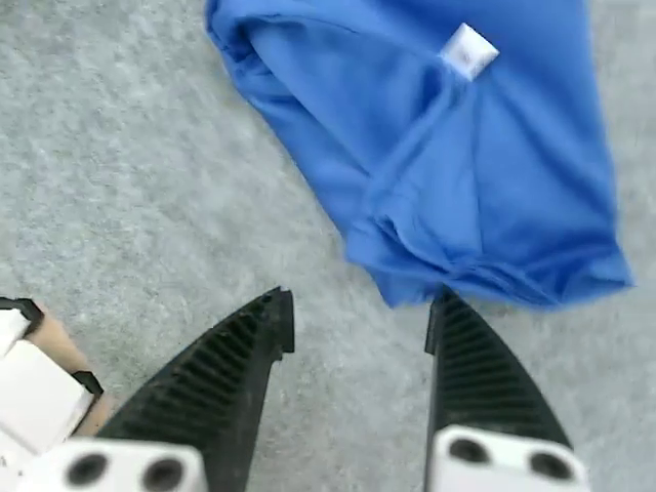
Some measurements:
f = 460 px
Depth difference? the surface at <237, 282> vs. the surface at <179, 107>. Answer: Approx. 3.6 centimetres.
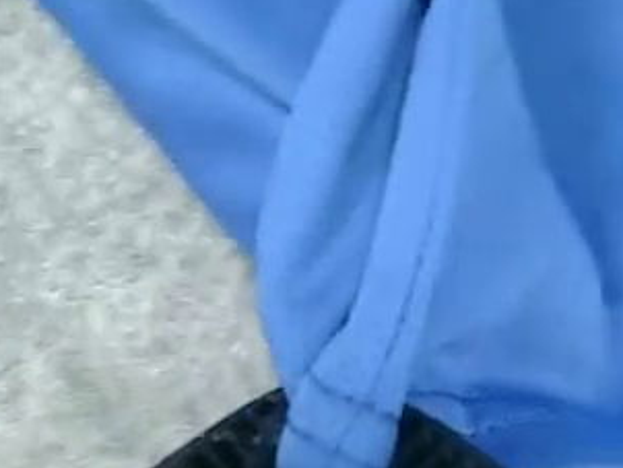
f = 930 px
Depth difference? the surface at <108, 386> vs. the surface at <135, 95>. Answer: Approx. 3.4 centimetres.
